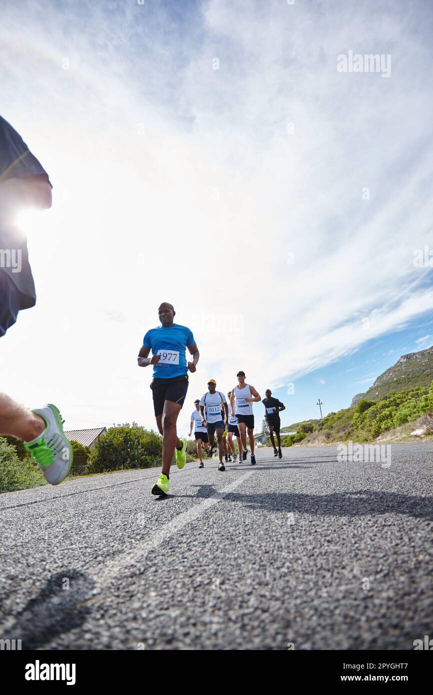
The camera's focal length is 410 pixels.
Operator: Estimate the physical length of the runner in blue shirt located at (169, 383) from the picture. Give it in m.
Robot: ~1.91m
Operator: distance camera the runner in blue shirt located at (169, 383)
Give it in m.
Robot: ~4.02m
